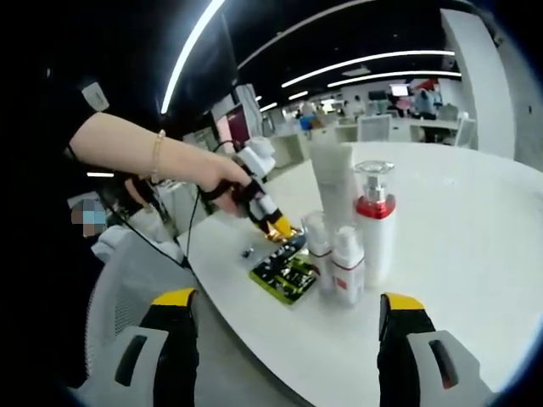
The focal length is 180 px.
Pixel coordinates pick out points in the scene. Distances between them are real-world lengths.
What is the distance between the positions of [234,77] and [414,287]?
736 millimetres

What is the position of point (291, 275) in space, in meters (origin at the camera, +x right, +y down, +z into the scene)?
(0.016, 0.106, 0.276)

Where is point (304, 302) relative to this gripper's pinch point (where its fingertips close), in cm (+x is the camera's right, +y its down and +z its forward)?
(2.0, 7.4, 9.9)

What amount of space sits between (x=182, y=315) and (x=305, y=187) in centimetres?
56.3

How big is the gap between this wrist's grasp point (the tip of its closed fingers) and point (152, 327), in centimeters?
10.3

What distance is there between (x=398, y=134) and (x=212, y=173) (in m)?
2.325

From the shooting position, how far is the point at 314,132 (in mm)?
2630

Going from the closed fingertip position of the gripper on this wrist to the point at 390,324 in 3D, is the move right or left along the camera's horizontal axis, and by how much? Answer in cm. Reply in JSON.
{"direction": "right", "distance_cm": 4.4}

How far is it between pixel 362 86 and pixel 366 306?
531.1 centimetres

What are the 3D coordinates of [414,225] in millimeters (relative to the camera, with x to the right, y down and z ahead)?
(261, 29, 280)

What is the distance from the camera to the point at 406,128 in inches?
65.12

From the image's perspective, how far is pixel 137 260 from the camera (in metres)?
0.228

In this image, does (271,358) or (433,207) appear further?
(433,207)

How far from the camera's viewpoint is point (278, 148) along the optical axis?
3.437m

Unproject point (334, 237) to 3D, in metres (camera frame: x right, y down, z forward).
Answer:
(0.050, 0.026, 0.164)

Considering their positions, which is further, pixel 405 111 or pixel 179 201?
pixel 405 111

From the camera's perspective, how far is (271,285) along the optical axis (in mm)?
269

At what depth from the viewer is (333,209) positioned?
202mm

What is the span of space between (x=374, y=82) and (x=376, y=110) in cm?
90.9

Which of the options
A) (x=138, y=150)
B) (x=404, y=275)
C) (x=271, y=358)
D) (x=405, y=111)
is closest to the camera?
(x=271, y=358)

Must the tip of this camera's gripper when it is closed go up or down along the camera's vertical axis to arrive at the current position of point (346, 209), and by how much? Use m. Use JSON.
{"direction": "up", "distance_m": 0.056}

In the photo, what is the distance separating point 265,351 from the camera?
0.170m

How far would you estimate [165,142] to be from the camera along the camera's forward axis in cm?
20.9

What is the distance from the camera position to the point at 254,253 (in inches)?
14.31

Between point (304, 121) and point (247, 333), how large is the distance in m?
3.156

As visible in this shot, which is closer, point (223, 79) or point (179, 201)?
point (223, 79)

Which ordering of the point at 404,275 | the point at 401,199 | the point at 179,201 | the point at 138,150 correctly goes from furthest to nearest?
the point at 179,201 > the point at 401,199 > the point at 404,275 > the point at 138,150
